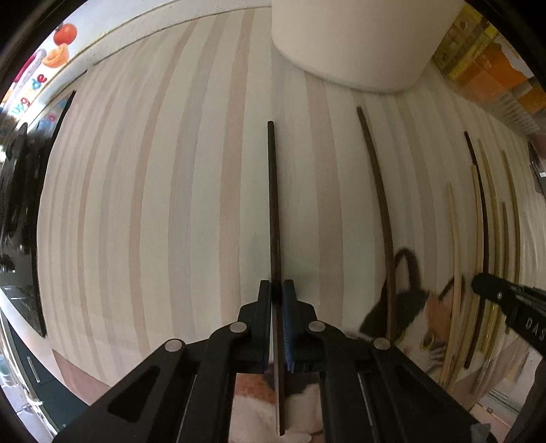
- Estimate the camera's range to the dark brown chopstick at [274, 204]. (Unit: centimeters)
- 13.5 centimetres from the camera.
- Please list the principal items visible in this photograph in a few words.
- Chopsticks, striped surface, white container, black gripper
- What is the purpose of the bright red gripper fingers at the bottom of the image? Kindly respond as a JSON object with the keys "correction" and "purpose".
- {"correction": "The gripper fingers are black, not bright red.", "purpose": "Grasping objects"}
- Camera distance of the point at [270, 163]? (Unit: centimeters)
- 13.8 centimetres from the camera.
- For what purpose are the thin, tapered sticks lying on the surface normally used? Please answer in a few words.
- Picking up food
